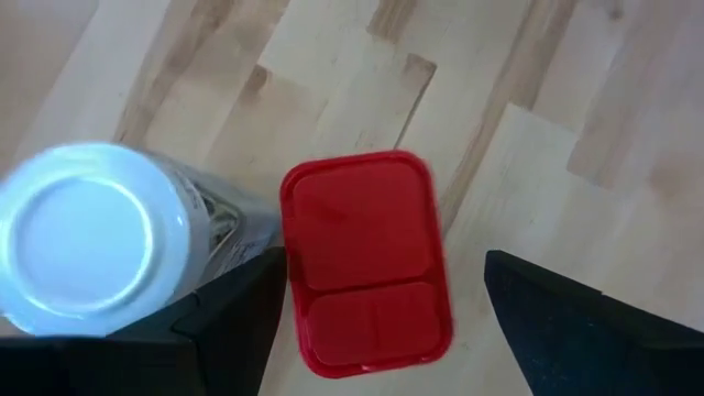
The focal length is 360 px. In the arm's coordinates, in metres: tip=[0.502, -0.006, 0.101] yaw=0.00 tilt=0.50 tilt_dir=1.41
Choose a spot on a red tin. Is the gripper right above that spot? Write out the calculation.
Red tin: pixel (366, 259)
Spot straight below the gripper: (388, 263)
Error right in the image ≈ -0.007 m
Error up in the image ≈ 0.002 m
Image right, in the arm's axes = (cos(yaw), sin(yaw)) = (cos(0.00), sin(0.00)) = (1.000, 0.000)
Image up, in the arm's axes = (-sin(yaw), cos(yaw)) = (0.000, 1.000)
Move = error right × image right + error up × image up = -0.007 × (1.000, 0.000) + 0.002 × (0.000, 1.000) = (-0.007, 0.002) m
Goal = tip + move = (0.502, -0.006) + (-0.007, 0.002) = (0.495, -0.004) m
Distance to move = √((-0.007)² + 0.002²) = 0.007 m
Lined up (within 0.02 m)? 0.007 < 0.02, so yes
